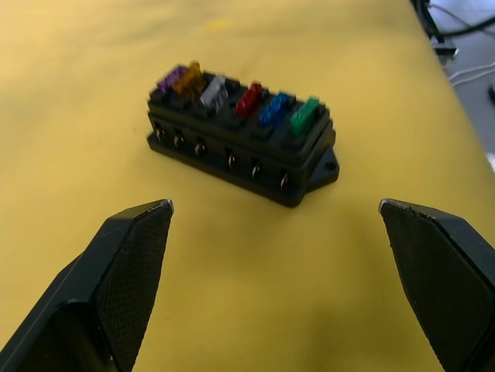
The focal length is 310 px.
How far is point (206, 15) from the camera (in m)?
0.274
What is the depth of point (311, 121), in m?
0.133
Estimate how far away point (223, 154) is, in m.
0.149
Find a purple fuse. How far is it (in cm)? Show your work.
Pixel: (164, 84)
Edge pixels: (159, 89), (185, 66)
Span in pixels = sqrt((185 - 159)^2 + (89 - 66)^2) = 35 px
Actual span ≈ 1.9 cm
Distance from the camera = focal length * actual span / span in pixels = 310 * 1.9 / 35 = 16.8 cm
